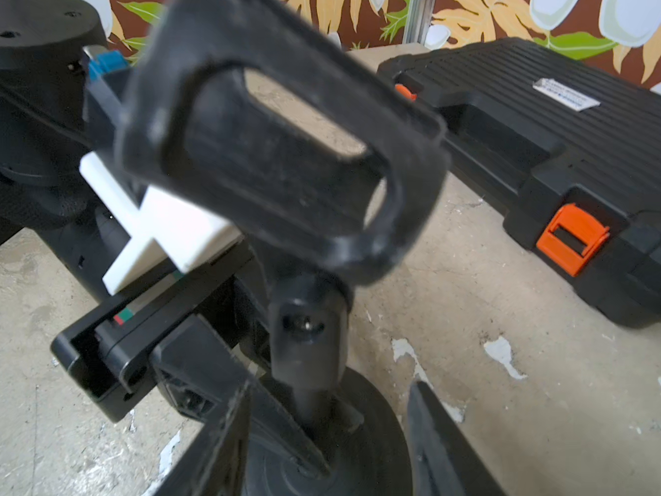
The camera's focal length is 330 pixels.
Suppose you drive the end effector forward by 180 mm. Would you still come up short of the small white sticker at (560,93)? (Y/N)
Y
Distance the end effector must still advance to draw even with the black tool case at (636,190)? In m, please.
0.179 m ahead.
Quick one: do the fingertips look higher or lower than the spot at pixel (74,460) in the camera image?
In the camera image, the fingertips appear higher than the spot at pixel (74,460).
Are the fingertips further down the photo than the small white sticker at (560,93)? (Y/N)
Y.
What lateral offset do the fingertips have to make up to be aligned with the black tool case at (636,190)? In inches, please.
Around 9.4 in to the right.
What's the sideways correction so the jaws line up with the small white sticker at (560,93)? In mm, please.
It's 265 mm to the right.
